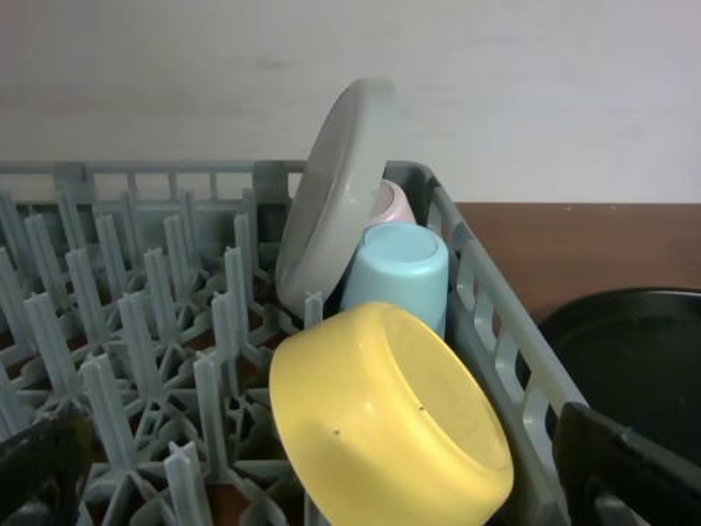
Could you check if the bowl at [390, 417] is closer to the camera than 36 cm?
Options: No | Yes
Yes
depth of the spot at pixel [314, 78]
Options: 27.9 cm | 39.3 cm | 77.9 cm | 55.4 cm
55.4 cm
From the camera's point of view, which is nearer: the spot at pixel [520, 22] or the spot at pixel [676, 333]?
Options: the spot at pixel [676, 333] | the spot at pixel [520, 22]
the spot at pixel [676, 333]
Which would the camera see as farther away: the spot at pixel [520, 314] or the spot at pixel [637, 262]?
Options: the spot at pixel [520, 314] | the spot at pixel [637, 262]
the spot at pixel [637, 262]
